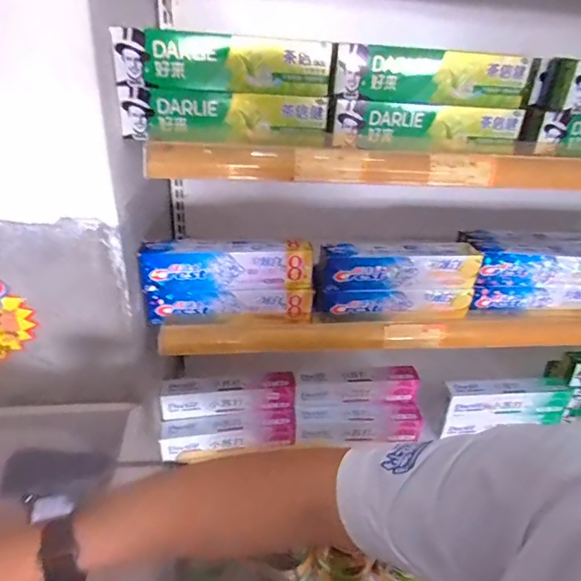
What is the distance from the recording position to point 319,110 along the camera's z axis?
50.5 cm

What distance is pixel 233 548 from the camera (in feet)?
1.223

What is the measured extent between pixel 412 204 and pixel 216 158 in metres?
0.569

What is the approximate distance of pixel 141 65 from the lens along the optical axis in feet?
1.501

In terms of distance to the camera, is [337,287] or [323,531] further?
[337,287]

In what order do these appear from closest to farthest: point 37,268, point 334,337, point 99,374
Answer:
point 37,268 < point 99,374 < point 334,337

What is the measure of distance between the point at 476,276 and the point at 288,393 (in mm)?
370

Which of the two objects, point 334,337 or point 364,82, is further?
point 334,337

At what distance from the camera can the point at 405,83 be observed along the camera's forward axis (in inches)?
19.98

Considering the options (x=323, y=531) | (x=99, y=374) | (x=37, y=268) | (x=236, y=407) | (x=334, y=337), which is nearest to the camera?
(x=323, y=531)

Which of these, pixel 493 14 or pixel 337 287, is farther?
pixel 493 14

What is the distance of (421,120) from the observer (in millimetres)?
523

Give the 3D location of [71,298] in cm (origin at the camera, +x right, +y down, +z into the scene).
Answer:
(-26.0, 1.0, 51.1)

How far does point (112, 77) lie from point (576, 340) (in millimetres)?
766

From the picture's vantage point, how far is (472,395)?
76.7 cm

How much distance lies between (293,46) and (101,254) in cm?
32.6

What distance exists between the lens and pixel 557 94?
552 mm

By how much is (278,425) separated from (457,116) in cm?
54.9

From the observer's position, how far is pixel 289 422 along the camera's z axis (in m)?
0.759

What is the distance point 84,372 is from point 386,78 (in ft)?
1.709

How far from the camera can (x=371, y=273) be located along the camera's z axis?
0.612 metres

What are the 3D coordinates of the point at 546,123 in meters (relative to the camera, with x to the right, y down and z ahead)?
(0.332, -0.217, 0.559)

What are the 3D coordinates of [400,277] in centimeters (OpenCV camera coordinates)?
(16.0, -1.9, 62.7)
